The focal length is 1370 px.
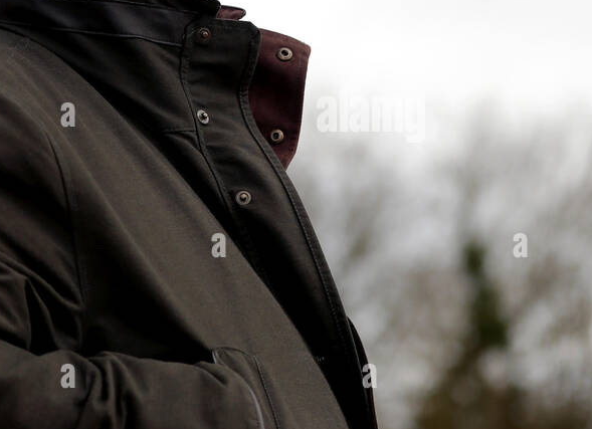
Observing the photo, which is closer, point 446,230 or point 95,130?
point 95,130

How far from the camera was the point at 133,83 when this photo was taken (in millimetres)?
2128

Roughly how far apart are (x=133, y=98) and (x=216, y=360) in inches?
17.8

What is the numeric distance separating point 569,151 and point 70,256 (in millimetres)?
20687

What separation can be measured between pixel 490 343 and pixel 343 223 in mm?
3085

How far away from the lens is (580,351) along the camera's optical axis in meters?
21.3

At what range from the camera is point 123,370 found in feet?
5.93

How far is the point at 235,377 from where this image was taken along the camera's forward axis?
1866mm

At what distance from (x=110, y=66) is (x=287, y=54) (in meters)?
0.32

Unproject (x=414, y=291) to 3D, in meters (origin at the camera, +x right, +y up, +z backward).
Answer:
(1.97, -1.28, -22.69)

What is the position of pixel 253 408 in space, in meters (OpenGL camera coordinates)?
(-0.06, -0.26, -1.84)

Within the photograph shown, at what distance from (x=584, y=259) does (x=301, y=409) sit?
20033 mm

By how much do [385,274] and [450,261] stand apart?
43.9 inches

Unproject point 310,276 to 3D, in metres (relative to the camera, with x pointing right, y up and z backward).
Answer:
(0.02, -0.10, -2.14)

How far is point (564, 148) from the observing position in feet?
72.6

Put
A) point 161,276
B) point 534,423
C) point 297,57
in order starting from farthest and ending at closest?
point 534,423
point 297,57
point 161,276

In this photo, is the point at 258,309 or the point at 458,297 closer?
the point at 258,309

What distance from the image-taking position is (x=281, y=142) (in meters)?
2.31

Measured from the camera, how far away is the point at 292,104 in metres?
2.31

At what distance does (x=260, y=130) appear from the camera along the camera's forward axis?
2.30 m

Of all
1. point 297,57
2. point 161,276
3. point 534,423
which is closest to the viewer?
point 161,276

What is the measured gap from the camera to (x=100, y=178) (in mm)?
1979
